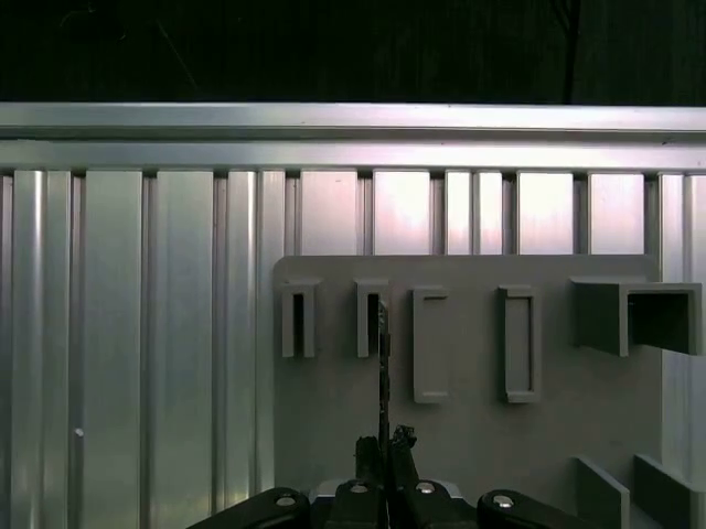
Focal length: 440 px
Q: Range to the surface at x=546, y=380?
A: 23.2 centimetres or so.
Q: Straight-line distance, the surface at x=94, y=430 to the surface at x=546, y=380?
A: Roughly 24.6 centimetres in a straight line.
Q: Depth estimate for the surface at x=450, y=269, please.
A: I'd say 23.1 centimetres.
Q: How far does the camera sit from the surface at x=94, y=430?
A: Depth: 23.6 centimetres.
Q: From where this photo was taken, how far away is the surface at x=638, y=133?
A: Roughly 23.9 centimetres.
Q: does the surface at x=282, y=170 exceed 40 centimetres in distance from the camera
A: No.
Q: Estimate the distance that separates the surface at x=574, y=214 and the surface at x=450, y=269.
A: Around 7.8 centimetres.
